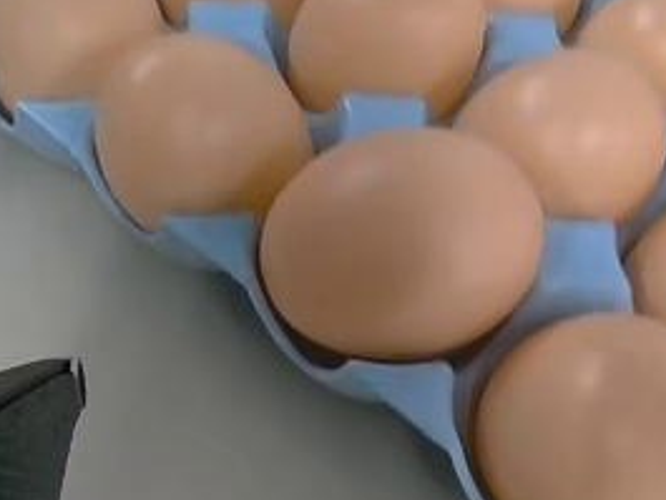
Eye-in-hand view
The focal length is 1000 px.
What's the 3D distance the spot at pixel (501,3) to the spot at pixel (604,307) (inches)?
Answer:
Best guess: 3.4 in.
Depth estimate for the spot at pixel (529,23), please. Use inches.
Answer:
8.7 in.
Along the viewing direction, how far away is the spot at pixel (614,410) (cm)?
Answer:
That's 14.4 cm.
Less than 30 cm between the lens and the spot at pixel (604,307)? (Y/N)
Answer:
Y
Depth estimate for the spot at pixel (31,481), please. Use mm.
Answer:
That's 90 mm.
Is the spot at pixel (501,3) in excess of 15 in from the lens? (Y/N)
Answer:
N
